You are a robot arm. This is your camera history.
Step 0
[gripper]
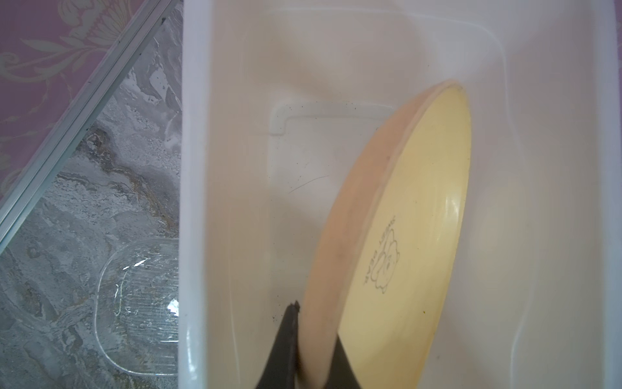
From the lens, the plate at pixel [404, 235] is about 6 inches away.
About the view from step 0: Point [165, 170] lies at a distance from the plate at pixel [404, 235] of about 11 inches.
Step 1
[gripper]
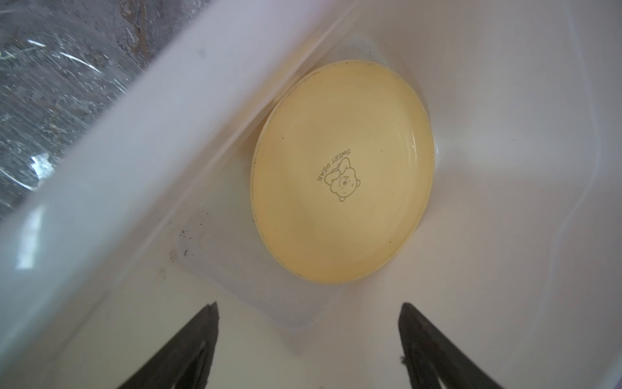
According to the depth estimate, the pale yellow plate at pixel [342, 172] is 9 inches from the camera.
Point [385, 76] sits 8 inches from the camera.
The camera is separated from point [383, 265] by 10 inches.
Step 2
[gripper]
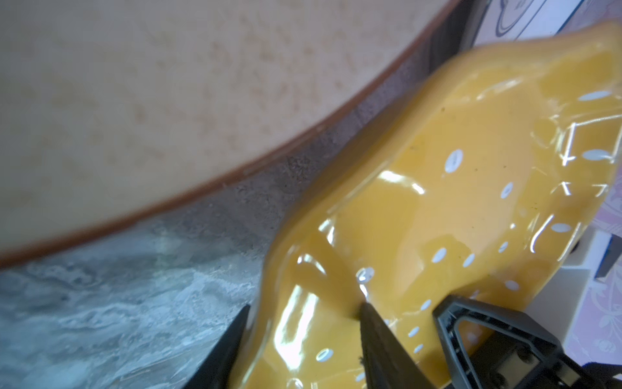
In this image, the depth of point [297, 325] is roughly 3 inches.
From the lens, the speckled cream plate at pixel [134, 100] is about 2 inches away.
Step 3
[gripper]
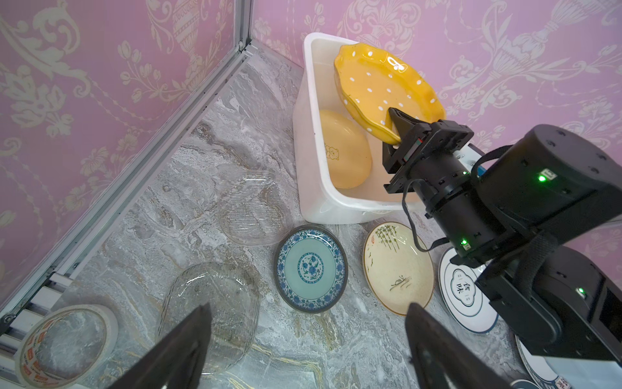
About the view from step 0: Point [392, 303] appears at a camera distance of 6 inches.
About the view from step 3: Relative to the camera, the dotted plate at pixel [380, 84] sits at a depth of 14 inches.
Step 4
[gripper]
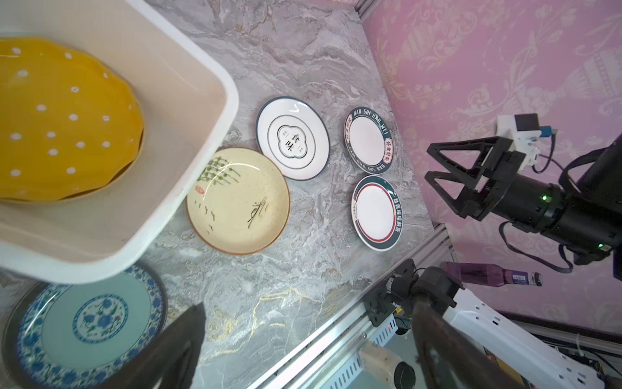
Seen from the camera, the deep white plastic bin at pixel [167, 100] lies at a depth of 13 inches.
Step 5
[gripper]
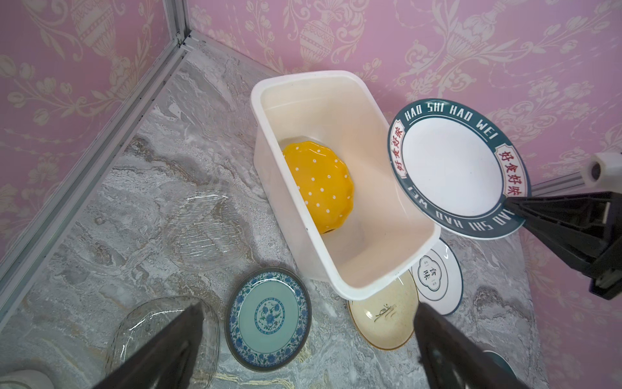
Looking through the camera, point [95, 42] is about 14 inches away.
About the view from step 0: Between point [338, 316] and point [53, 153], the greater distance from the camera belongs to point [53, 153].
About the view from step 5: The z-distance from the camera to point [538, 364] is 23 inches.
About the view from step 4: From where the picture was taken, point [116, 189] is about 12 inches away.
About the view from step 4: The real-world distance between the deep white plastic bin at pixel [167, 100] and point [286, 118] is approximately 9 inches.
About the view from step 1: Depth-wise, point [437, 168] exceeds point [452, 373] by 7 inches.
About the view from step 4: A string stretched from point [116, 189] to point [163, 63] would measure 7 inches.
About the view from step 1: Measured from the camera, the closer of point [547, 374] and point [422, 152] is point [547, 374].
